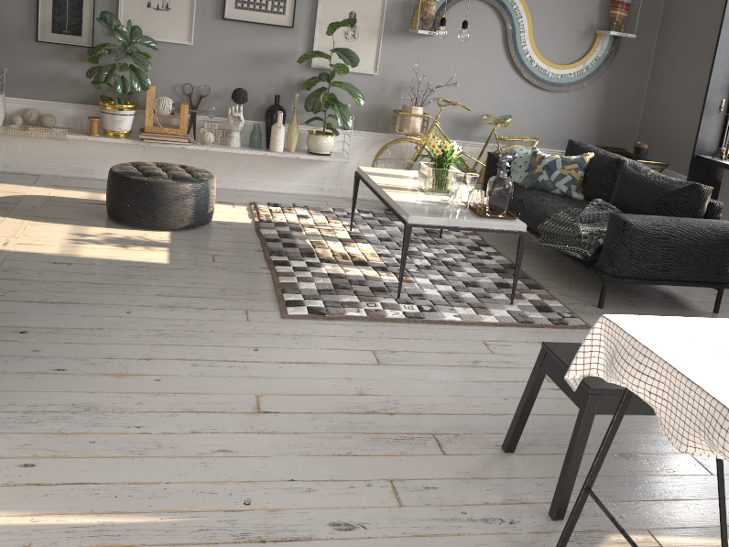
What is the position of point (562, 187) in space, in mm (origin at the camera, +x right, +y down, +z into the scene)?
(1524, -661, 6167)

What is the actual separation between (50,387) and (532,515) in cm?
186

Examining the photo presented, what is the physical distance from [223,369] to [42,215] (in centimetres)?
256

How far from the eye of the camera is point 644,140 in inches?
293

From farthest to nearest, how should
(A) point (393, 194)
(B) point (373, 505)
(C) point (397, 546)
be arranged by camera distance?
(A) point (393, 194), (B) point (373, 505), (C) point (397, 546)

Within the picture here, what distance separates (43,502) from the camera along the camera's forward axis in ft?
8.18

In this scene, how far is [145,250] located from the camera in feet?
16.3

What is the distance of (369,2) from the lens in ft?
21.8

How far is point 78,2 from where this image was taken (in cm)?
620

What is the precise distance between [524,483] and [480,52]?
4.91 metres

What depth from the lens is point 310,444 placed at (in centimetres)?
300

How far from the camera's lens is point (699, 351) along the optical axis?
2.13 m

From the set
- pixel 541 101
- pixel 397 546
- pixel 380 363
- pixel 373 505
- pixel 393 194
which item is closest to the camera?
pixel 397 546

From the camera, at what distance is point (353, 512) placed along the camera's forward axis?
263 centimetres

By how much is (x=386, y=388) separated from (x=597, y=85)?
15.9 feet

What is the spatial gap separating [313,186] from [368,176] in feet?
5.49

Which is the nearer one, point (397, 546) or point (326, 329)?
point (397, 546)

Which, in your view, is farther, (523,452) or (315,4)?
(315,4)

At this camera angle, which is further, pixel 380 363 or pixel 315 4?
pixel 315 4

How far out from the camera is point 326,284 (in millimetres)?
4683

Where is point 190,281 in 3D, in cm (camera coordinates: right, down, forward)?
(-96, 4, 453)

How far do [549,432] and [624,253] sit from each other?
186 centimetres

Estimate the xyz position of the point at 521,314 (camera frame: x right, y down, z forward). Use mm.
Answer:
(894, 233, 4620)
